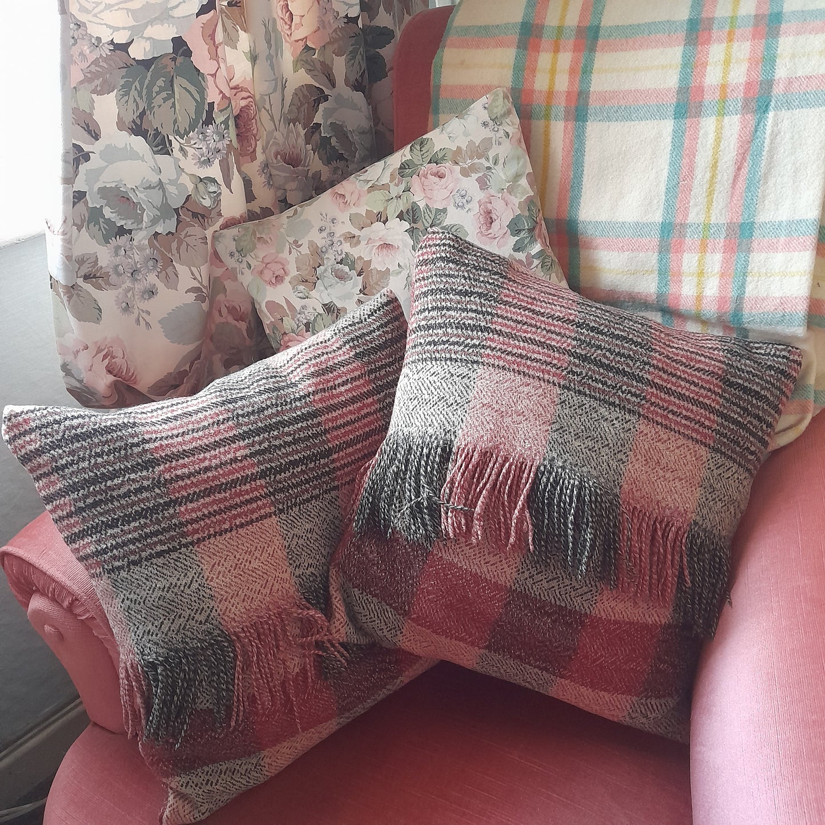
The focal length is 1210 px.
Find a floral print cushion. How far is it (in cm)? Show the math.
Location: (393, 222)
Endpoints: (246, 287), (528, 161)
Size in pixels = √((528 − 246)² + (287 − 161)²) = 309 px
True size ≈ 38.3 cm
Depth = focal length × true size ÷ size in pixels = 1210 × 38.3 ÷ 309 = 150.0 cm
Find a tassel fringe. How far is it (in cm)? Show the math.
Location: (546, 524)
Endpoints: (368, 468), (724, 576)
Size in pixels = √((724 − 368)² + (576 − 468)²) = 372 px
True size ≈ 36.6 cm
Depth = focal length × true size ÷ size in pixels = 1210 × 36.6 ÷ 372 = 119.0 cm
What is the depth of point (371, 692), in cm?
125.4
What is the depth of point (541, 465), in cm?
118.5
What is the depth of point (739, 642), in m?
1.171
